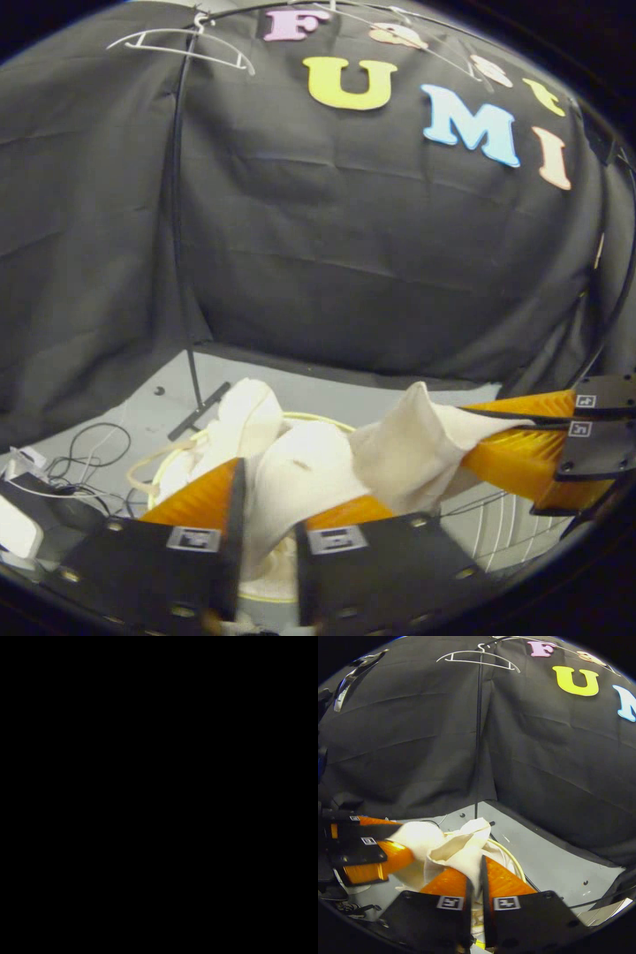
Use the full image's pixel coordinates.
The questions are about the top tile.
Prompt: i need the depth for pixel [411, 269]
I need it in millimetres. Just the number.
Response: 856

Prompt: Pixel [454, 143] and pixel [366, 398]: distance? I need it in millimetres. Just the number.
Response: 1035

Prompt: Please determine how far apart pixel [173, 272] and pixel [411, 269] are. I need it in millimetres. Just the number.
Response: 845

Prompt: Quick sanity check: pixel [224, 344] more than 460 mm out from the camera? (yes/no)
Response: yes

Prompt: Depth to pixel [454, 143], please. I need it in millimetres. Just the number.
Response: 608

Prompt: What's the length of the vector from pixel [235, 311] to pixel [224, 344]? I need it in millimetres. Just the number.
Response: 207

